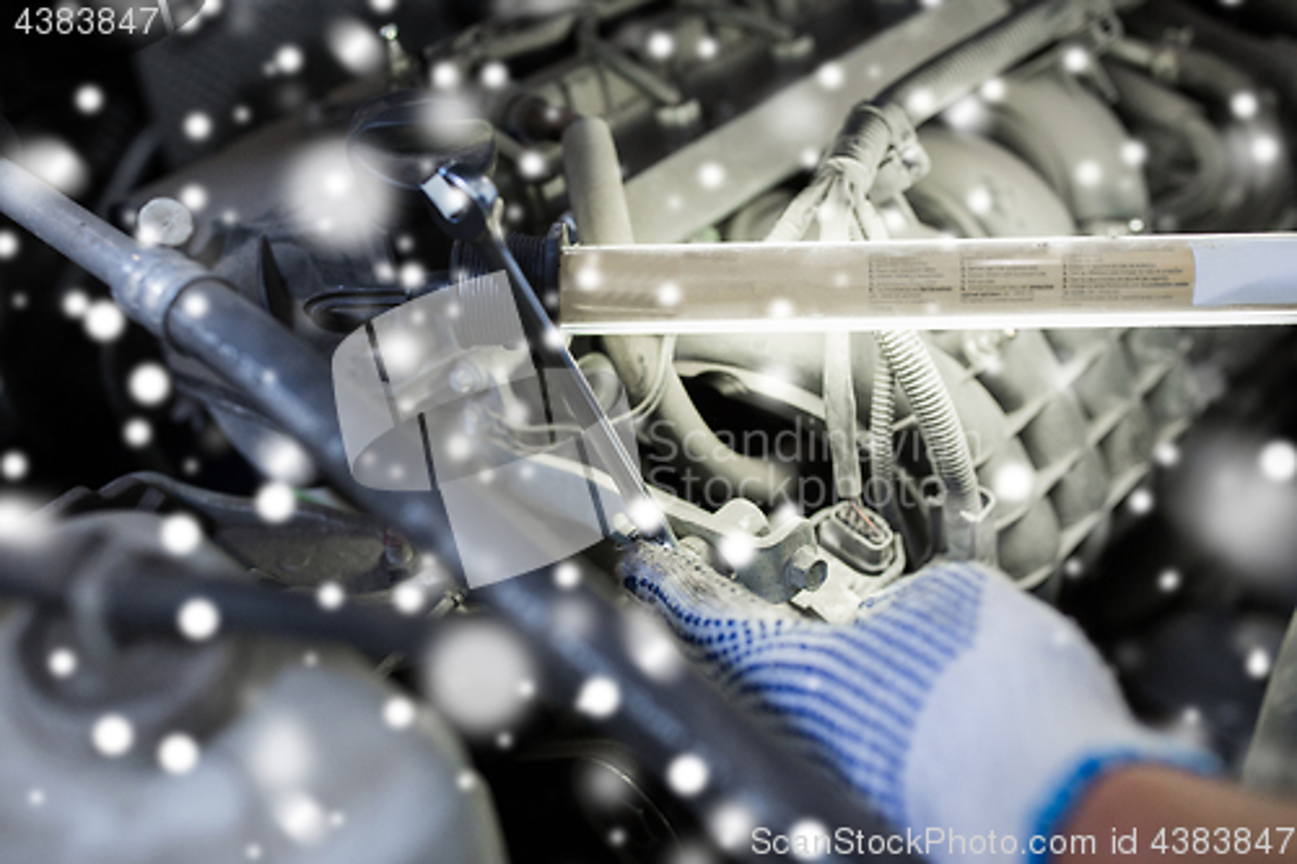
[request] Where along the depth axis is the blue knit glove, counting from the camera? Round it.
[reply] 0.35 m
